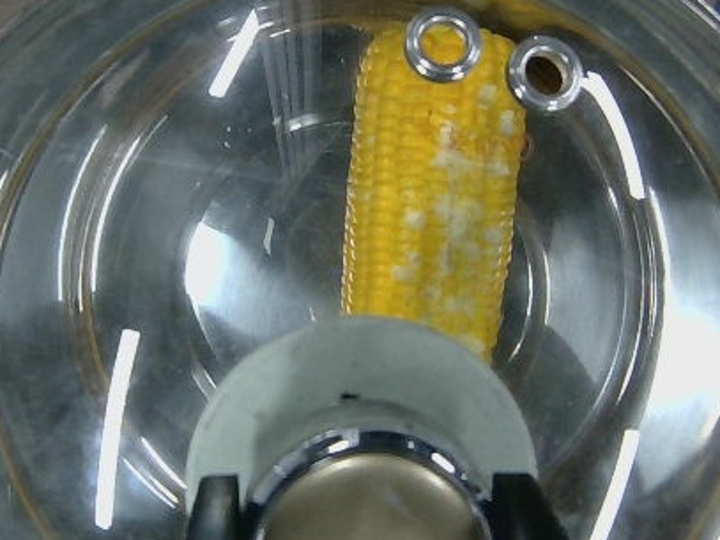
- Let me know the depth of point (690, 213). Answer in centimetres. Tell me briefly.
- That's 22.5 centimetres.
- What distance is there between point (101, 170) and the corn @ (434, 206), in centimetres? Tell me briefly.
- Close to 10.0 centimetres.
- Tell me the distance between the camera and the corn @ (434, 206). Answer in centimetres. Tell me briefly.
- Maybe 23.3 centimetres.
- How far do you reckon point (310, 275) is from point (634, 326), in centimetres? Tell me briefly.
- About 10.9 centimetres apart.
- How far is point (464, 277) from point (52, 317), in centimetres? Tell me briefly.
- They're about 12.5 centimetres apart.
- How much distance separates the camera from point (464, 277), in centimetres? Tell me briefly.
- About 24.0 centimetres.
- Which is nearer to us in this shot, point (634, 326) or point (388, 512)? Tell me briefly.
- Point (388, 512), it seems.
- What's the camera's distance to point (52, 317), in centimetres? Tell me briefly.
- It's about 24.7 centimetres away.
